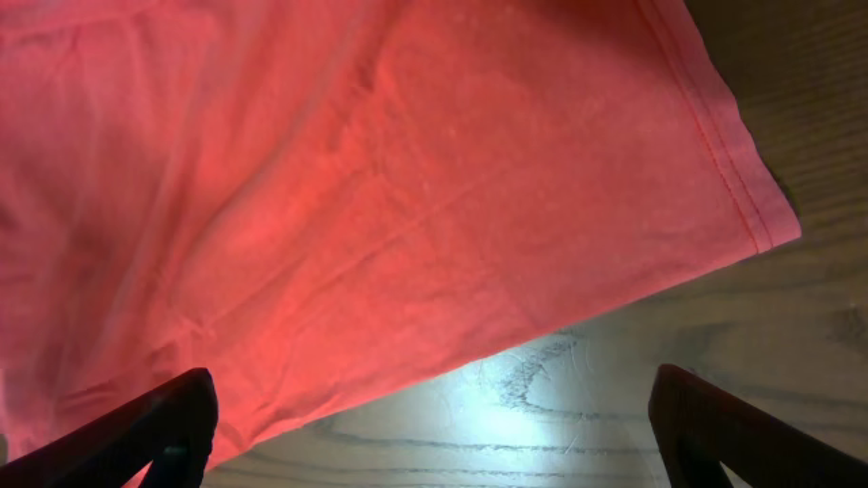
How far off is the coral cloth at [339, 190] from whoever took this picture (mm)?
278

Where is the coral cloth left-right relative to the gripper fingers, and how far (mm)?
left 58

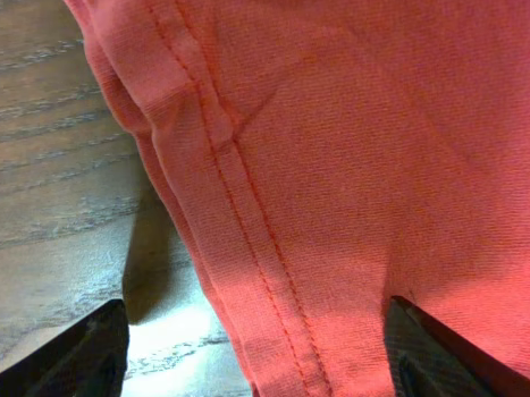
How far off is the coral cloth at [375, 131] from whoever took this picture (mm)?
85

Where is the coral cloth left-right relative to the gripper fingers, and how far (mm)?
right 28

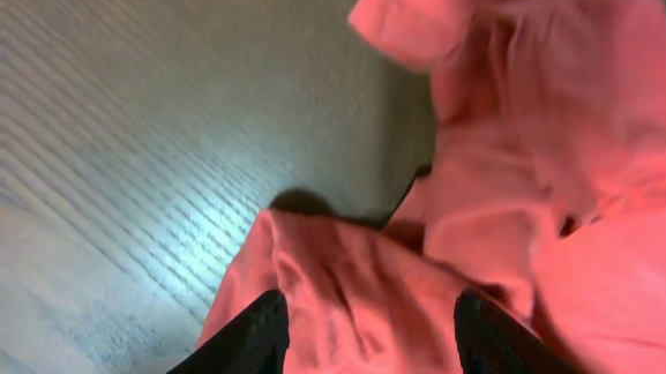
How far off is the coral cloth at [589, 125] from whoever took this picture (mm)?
158

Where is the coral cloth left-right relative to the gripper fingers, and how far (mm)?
right 93

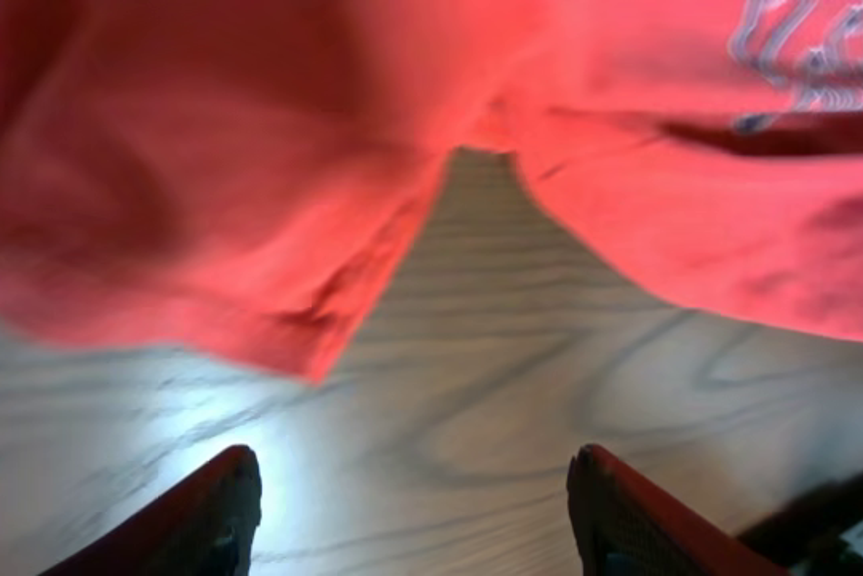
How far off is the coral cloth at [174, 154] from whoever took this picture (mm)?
120

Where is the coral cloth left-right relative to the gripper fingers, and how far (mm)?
left 55

